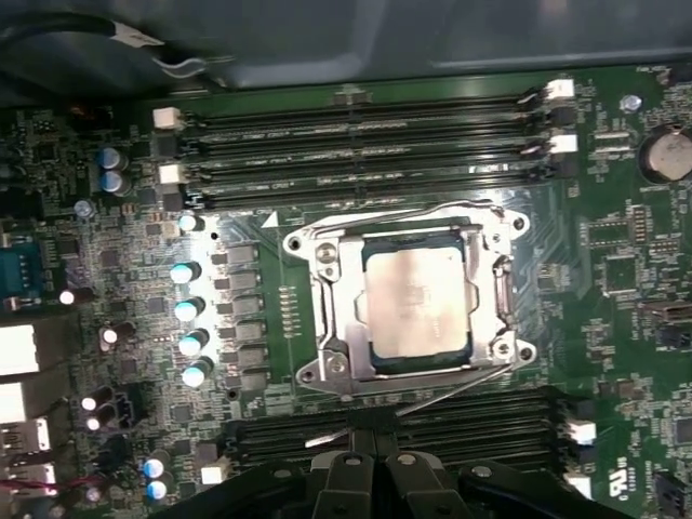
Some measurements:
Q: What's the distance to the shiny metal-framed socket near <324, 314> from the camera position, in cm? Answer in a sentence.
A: Measured from the camera, the shiny metal-framed socket near <324, 314> is 17.7 cm away.
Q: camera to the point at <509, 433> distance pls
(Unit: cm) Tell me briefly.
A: The depth of the point at <509, 433> is 18.6 cm.
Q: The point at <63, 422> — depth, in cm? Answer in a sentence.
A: Relative to the camera, the point at <63, 422> sits at a depth of 17.3 cm.
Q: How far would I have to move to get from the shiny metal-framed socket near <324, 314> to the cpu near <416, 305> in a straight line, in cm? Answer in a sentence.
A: A straight line from the shiny metal-framed socket near <324, 314> to the cpu near <416, 305> would be 3.8 cm long.
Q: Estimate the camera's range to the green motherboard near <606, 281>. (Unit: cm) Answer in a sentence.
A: The camera sees the green motherboard near <606, 281> at a depth of 18.8 cm.
